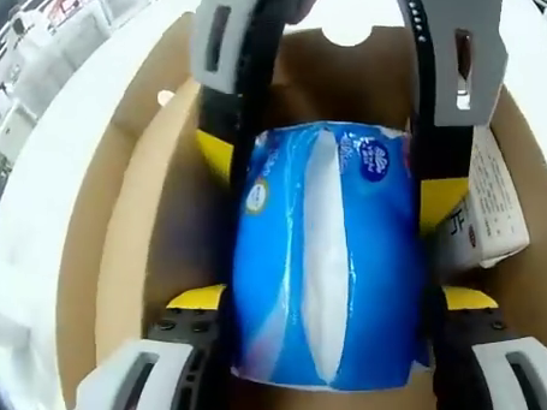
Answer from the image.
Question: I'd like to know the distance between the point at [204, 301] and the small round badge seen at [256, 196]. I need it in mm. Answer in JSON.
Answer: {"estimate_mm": 52}

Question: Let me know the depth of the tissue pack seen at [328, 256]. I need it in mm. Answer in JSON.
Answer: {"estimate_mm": 95}

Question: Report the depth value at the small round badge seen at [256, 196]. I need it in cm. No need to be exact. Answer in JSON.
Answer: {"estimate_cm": 12}

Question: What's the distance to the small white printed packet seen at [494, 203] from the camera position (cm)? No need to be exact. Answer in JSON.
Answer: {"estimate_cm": 8}

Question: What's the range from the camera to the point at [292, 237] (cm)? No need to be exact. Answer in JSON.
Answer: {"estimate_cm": 10}

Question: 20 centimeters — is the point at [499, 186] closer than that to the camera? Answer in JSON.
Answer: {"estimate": true}

